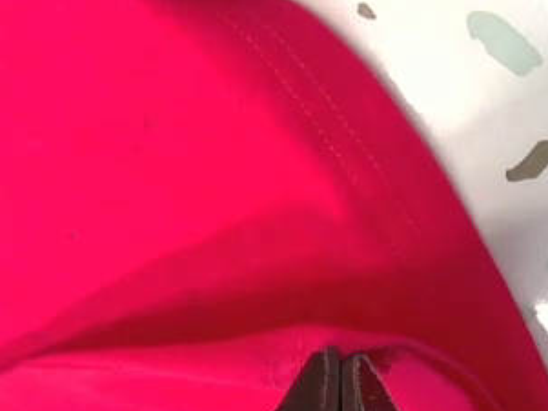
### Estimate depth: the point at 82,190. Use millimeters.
Depth: 249 millimeters.

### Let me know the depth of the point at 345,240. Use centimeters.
18.4 centimeters or so.

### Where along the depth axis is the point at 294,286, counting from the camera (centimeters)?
Its depth is about 19.9 centimeters.

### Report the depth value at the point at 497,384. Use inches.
It's 6.7 inches away.

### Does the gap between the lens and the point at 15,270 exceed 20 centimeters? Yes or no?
yes

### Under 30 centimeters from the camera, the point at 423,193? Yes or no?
yes

